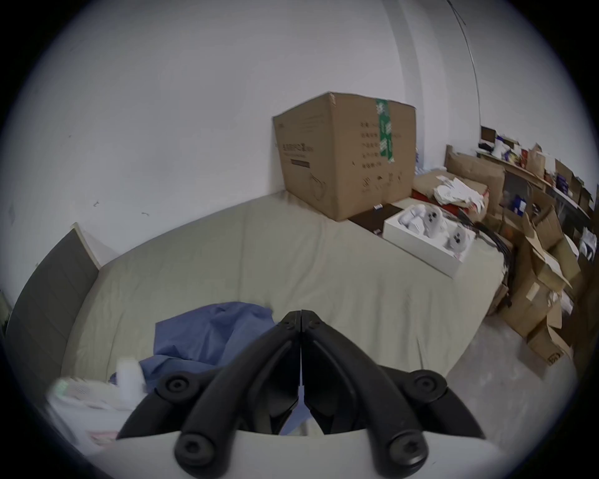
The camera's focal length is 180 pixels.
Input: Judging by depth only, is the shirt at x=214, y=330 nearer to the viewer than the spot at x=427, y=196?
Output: yes
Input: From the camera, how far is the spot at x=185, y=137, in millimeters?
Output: about 752 millimeters
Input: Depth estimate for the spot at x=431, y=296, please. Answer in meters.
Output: about 0.341 meters
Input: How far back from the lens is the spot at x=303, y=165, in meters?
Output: about 0.808 meters
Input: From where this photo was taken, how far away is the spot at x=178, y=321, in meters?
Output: about 0.368 meters
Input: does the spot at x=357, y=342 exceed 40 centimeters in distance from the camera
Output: no
